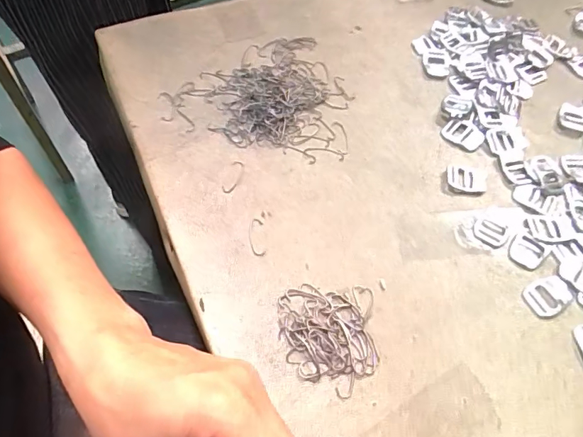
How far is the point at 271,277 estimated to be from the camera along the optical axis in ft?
1.216

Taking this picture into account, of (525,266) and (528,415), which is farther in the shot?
(525,266)

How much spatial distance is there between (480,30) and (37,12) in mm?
549

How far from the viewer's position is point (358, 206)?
0.414 meters

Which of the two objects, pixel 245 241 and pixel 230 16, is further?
pixel 230 16

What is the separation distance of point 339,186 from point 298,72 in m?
0.155

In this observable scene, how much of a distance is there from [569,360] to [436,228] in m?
0.144

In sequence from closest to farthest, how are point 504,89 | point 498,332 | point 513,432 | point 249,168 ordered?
point 513,432 → point 498,332 → point 249,168 → point 504,89

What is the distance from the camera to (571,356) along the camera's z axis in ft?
1.208

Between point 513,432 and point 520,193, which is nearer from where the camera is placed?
point 513,432

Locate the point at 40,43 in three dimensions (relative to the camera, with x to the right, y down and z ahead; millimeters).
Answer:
(-343, -239, 576)

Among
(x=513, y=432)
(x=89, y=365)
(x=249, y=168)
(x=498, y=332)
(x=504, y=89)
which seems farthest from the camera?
(x=504, y=89)

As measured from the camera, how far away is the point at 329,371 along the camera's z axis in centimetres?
33.7

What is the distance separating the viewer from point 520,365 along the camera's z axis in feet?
1.177

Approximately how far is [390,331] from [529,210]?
0.630 ft

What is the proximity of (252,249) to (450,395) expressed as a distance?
191 mm

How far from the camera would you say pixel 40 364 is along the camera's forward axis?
319mm

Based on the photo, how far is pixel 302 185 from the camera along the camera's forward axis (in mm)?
421

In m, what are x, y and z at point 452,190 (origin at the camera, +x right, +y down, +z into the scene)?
(0.156, -0.027, 0.440)

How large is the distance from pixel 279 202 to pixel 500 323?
210 millimetres

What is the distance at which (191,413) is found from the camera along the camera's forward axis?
0.171 meters

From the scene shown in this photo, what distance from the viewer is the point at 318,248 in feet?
1.272

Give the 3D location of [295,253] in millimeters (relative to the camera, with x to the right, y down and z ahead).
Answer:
(3, 31, 384)
